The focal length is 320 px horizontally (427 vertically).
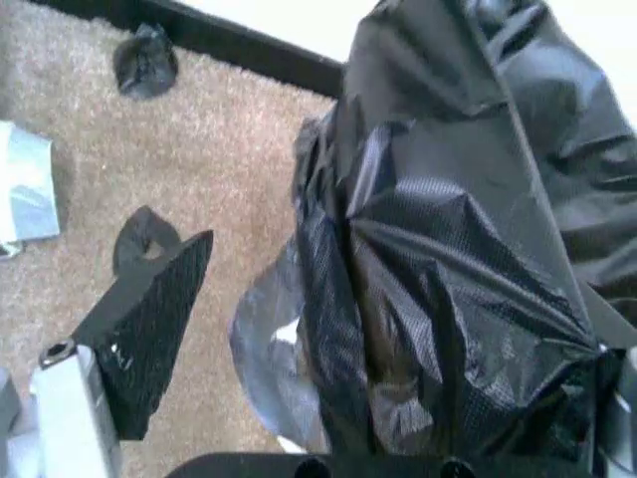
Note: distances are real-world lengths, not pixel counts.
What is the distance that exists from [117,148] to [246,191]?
0.478 feet

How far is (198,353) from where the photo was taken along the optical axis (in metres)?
0.331

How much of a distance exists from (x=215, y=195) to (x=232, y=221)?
0.103 feet

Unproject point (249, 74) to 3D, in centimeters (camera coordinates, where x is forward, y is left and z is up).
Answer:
(45.6, 9.6, 17.9)

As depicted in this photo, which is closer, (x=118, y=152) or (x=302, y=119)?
(x=118, y=152)

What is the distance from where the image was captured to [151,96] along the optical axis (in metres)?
0.389

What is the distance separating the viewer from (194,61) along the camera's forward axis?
427 millimetres

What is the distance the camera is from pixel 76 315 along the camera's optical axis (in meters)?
0.299

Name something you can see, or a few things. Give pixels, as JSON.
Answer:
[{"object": "bag", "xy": [449, 300]}]

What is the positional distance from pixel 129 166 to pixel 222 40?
173 millimetres

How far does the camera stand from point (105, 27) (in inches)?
15.31

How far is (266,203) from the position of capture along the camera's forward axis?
412mm

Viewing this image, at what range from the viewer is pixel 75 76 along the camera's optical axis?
36.0cm

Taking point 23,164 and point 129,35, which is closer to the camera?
point 23,164

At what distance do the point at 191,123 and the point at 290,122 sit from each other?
0.134 metres

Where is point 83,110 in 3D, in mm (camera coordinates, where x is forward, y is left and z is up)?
(354, 260, 110)

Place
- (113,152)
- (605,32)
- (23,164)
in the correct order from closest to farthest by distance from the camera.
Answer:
(23,164)
(113,152)
(605,32)

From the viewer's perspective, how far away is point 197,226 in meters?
0.370
